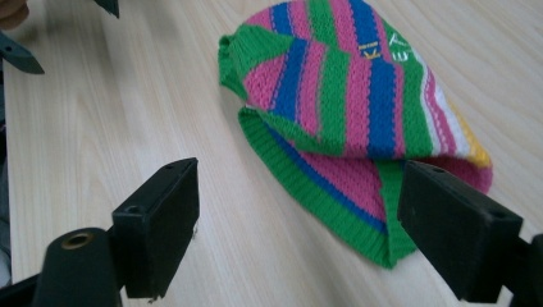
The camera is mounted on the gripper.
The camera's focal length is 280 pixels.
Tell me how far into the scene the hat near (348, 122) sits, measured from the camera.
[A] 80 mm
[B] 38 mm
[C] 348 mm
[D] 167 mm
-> D
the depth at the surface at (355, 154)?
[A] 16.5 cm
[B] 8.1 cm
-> A
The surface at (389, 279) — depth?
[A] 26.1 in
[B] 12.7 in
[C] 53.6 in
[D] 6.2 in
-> D
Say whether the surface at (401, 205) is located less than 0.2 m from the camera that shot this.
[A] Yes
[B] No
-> A
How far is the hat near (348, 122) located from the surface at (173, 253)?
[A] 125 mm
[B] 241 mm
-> A
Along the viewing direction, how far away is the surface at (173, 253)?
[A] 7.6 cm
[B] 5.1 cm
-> A
